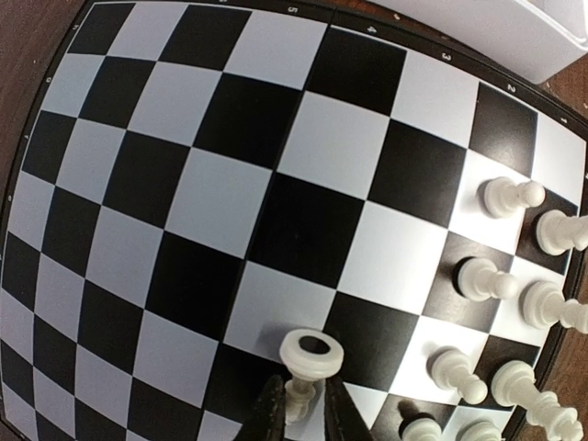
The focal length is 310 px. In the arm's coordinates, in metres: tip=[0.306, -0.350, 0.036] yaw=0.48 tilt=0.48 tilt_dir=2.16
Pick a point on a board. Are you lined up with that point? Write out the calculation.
Board: at (243, 172)
Where the gripper would land: (305, 389)
Offset right in the picture: about -0.022 m
Offset up in the picture: about 0.072 m
Picture right, in the arm's axes = (cos(yaw), sin(yaw)) = (cos(0.48), sin(0.48)) = (0.887, 0.462)
Picture up, in the arm's axes = (-sin(yaw), cos(yaw)) = (-0.462, 0.887)
Move = offset right * picture right + offset up * picture up = -0.022 * (0.887, 0.462) + 0.072 * (-0.462, 0.887) = (-0.053, 0.054) m
New position = tip + move = (0.306, -0.350) + (-0.053, 0.054) = (0.253, -0.296) m
Distance to move = sqrt((-0.053)^2 + 0.054^2) = 0.076 m
Lined up (within 0.02 m)? 0.076 >= 0.02, so no
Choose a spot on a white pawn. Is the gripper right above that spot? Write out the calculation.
White pawn: at (452, 372)
Where the gripper would land: (305, 389)
Offset right in the picture: about 0.051 m
Offset up in the picture: about 0.003 m
Picture right, in the arm's axes = (cos(yaw), sin(yaw)) = (cos(0.48), sin(0.48)) = (0.887, 0.462)
Picture up, in the arm's axes = (-sin(yaw), cos(yaw)) = (-0.462, 0.887)
Move = offset right * picture right + offset up * picture up = 0.051 * (0.887, 0.462) + 0.003 * (-0.462, 0.887) = (0.044, 0.026) m
New position = tip + move = (0.306, -0.350) + (0.044, 0.026) = (0.350, -0.324) m
Distance to move = sqrt(0.044^2 + 0.026^2) = 0.051 m
Lined up (within 0.02 m)? 0.051 >= 0.02, so no
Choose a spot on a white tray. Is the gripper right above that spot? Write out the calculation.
White tray: at (536, 37)
Where the gripper would land: (305, 389)
Offset right in the picture: about 0.096 m
Offset up in the picture: about 0.132 m
Picture right, in the arm's axes = (cos(yaw), sin(yaw)) = (cos(0.48), sin(0.48)) = (0.887, 0.462)
Picture up, in the arm's axes = (-sin(yaw), cos(yaw)) = (-0.462, 0.887)
Move = offset right * picture right + offset up * picture up = 0.096 * (0.887, 0.462) + 0.132 * (-0.462, 0.887) = (0.024, 0.161) m
New position = tip + move = (0.306, -0.350) + (0.024, 0.161) = (0.330, -0.189) m
Distance to move = sqrt(0.024^2 + 0.161^2) = 0.163 m
Lined up (within 0.02 m)? 0.163 >= 0.02, so no
